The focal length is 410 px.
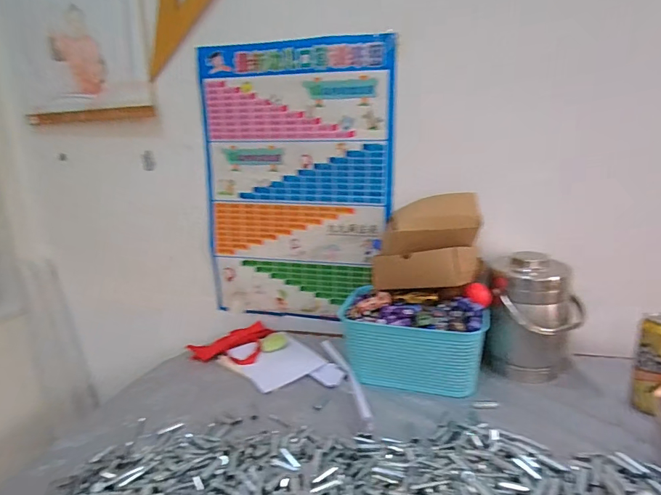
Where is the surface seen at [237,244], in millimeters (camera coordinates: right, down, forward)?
(-238, -7, 1054)

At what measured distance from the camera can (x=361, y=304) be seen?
0.830 m

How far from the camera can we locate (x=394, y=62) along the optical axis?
855 millimetres

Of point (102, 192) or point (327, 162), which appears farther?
point (102, 192)

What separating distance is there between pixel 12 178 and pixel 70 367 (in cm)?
59.8

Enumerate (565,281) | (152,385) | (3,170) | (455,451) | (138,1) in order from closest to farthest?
1. (455,451)
2. (565,281)
3. (152,385)
4. (138,1)
5. (3,170)

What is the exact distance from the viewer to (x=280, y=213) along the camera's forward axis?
3.295ft

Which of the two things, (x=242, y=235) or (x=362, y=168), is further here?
(x=242, y=235)

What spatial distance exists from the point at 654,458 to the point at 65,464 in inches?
34.88

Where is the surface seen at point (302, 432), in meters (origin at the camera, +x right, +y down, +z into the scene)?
(-0.047, 0.309, 0.683)

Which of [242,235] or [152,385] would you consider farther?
[242,235]

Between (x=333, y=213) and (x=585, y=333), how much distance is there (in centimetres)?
66.5

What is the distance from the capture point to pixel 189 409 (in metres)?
0.778

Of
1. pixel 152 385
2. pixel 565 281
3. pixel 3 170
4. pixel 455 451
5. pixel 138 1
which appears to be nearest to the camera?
pixel 455 451

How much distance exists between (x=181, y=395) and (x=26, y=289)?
2.397 ft

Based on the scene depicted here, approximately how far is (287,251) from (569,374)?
0.662m

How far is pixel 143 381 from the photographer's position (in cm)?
87.5

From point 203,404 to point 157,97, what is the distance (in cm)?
73.9

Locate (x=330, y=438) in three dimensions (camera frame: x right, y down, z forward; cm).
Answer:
(0.1, 30.9, 66.2)

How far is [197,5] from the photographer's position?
0.950 metres

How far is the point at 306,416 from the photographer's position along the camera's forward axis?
736mm

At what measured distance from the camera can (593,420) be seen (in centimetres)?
67.7

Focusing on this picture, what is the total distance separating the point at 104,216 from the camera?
50.35 inches
